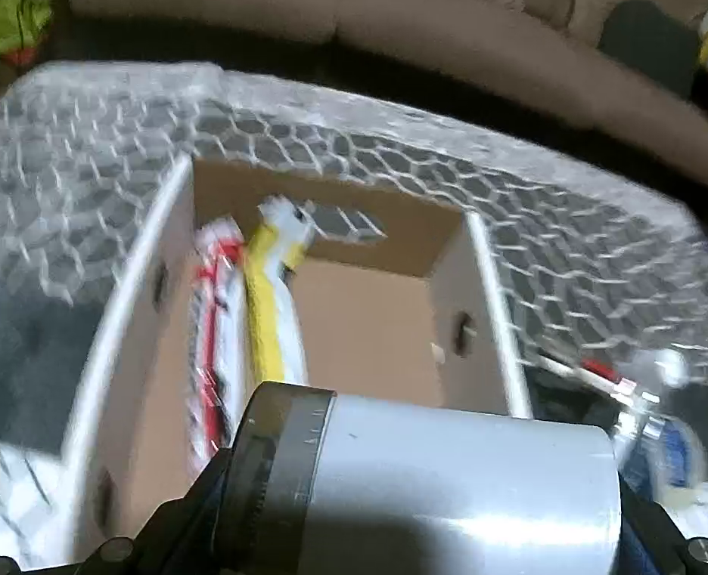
Is the open cardboard box at 492,303 farther from the camera than the spot at 305,180?
no
For this image, determine the depth of the spot at 677,400. Report lengths in millimeters. Roughly is fine.
307 millimetres
Which is closest to the camera between the spot at 293,428 and the spot at 309,246?
the spot at 293,428
Where along the depth axis is the spot at 312,22, counting from the camera? Report lengths in millimeters. Roughly is fine.
822 millimetres
